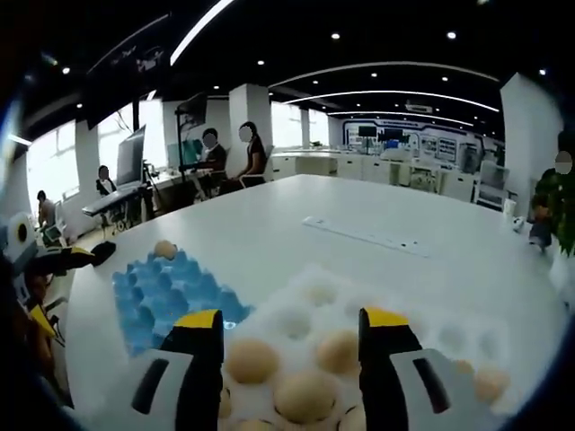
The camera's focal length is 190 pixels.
Along the viewing direction, how far away is the point at 372,238? Reply in plain English. The point at 372,238 appears at a camera distance of 0.37 m.
How far does the point at 394,149 lie from the point of view of this shot? Reply in plain English. The depth of the point at 394,149 is 2.39 m.
Estimate, in the real 3D scene, the distance from the point at 261,65 to the point at 305,118. Reply in plain English. The actual distance between the point at 261,65 and the point at 305,118 is close to 3.38 m.
